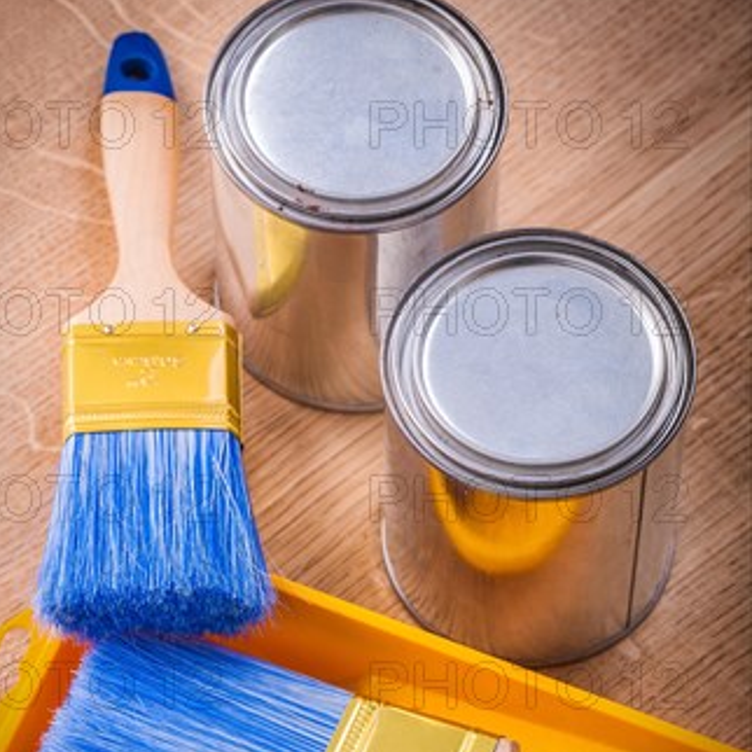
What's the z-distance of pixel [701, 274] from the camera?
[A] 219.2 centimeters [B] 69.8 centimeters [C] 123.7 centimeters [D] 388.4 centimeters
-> C
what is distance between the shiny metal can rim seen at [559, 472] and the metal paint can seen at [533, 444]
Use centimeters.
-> 1.3 centimeters
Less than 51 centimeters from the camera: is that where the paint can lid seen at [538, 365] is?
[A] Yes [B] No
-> B
